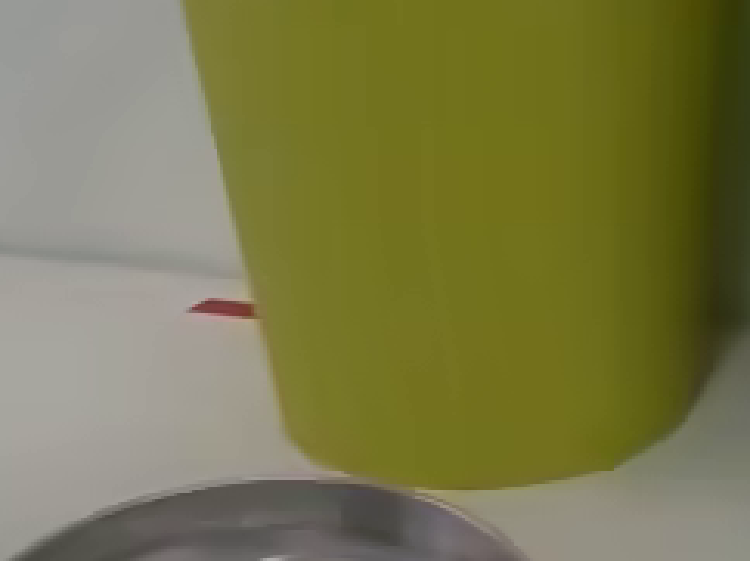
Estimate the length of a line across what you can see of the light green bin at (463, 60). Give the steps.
Actual size ≈ 16.0 cm
Opposite edges: (216, 128), (729, 59)
Size in pixels = √((729 - 216)² + (128 - 59)²) = 518 px
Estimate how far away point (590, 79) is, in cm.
34.0
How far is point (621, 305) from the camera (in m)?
0.383
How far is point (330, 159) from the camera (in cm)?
36.5
